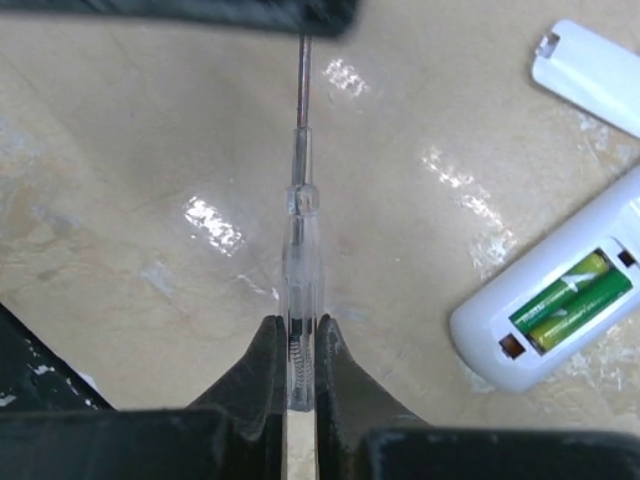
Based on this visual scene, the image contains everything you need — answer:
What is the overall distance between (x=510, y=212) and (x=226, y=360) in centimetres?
14.9

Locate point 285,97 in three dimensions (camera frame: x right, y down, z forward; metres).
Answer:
(-0.016, -0.065, 0.227)

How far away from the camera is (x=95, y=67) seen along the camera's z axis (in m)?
0.236

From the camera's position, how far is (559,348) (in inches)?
7.89

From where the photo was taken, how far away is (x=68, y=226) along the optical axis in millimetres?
242

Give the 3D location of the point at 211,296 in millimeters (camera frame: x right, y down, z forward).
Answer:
(-53, 28, 236)

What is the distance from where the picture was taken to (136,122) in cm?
23.5

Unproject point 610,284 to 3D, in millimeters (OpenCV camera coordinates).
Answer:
(116, 18, 196)

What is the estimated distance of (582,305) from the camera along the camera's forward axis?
19.8 centimetres

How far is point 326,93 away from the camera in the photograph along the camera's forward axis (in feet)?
0.737

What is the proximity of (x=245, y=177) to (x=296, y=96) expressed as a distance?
0.142ft

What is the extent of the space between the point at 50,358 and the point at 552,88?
269mm

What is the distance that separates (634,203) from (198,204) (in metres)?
0.187

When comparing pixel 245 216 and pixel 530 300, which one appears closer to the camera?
pixel 530 300

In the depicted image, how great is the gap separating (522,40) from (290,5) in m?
0.179

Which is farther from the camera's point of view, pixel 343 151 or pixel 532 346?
pixel 343 151

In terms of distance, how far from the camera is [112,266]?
240 mm

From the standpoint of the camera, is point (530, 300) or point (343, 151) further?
point (343, 151)

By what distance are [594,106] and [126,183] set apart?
21.2 cm

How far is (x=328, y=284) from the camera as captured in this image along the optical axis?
22.9 cm

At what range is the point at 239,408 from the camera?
0.260 ft
